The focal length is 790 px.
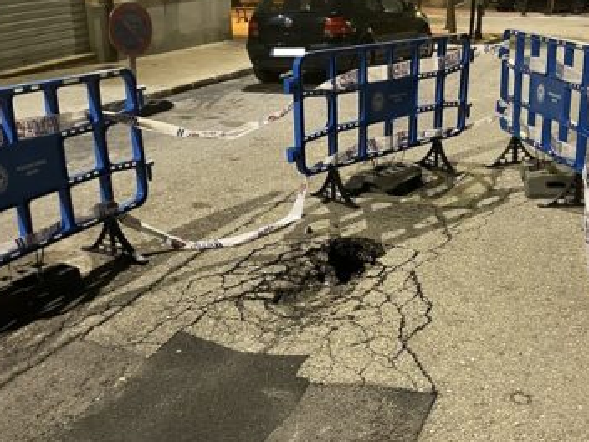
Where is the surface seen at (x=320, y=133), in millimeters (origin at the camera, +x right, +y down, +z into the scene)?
(245, -823, 7421)

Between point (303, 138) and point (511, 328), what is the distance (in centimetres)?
290

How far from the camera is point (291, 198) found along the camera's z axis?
7.58 meters

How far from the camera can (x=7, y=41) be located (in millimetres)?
14259

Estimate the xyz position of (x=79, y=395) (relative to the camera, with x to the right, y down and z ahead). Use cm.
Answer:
(-116, 94, 429)

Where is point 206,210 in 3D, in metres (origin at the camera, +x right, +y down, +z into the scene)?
(-0.81, -0.10, 7.31)

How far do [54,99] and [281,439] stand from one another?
304cm

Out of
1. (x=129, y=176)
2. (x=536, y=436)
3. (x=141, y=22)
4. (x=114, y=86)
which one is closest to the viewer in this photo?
(x=536, y=436)

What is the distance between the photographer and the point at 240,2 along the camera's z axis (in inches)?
1192

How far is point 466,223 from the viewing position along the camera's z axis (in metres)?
6.85

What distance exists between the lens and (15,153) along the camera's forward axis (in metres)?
5.27

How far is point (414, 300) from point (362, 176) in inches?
107

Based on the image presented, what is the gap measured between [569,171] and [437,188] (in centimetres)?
150

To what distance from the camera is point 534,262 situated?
5.97 m

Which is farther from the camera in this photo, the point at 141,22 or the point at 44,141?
the point at 141,22

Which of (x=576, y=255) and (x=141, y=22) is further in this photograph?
(x=141, y=22)

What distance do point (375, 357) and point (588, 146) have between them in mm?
4485

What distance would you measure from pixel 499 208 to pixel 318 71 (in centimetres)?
713

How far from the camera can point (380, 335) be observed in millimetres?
4839

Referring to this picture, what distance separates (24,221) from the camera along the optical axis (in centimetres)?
548

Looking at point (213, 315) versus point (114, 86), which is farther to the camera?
point (114, 86)

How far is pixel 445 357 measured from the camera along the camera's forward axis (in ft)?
15.0

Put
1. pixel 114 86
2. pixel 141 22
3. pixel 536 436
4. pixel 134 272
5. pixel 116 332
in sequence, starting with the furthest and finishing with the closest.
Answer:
pixel 114 86 → pixel 141 22 → pixel 134 272 → pixel 116 332 → pixel 536 436
